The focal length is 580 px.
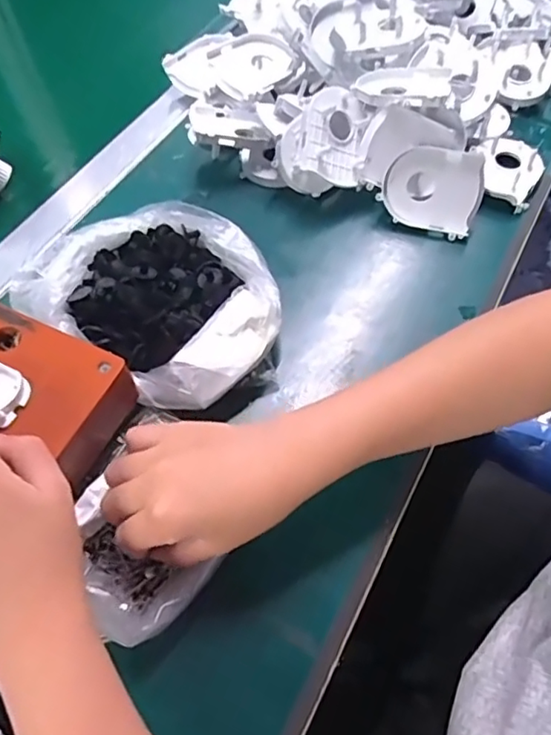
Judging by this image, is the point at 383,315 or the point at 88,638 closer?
the point at 88,638

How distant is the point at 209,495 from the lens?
1.006 ft

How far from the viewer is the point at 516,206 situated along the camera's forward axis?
19.44 inches

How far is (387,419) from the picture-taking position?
33.7 cm

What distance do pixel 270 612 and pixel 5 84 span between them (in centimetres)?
92.1

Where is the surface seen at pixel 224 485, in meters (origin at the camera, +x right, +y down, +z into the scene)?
(-0.026, 0.061, 0.307)

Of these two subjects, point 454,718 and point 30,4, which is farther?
point 30,4

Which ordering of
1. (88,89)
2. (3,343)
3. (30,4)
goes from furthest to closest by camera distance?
(88,89) > (30,4) > (3,343)

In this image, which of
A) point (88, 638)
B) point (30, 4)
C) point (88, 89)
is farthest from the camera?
point (88, 89)

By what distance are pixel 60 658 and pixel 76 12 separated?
89.2 centimetres

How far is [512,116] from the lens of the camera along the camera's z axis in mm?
550

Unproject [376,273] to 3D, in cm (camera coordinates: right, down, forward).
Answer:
(8.3, -7.7, 46.6)

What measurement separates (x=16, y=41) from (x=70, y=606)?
89.4cm

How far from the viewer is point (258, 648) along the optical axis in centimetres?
34.5

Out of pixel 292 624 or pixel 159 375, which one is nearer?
pixel 292 624

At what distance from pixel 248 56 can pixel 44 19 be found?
48.1cm

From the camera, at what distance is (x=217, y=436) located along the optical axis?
1.091ft

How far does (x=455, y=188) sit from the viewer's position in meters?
0.475

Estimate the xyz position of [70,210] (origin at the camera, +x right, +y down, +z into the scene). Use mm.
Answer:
(-183, -142, 524)

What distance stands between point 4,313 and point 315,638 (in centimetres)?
27.6

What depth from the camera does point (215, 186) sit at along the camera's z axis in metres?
0.524

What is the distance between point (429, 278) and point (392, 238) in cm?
5.0

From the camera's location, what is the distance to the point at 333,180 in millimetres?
483
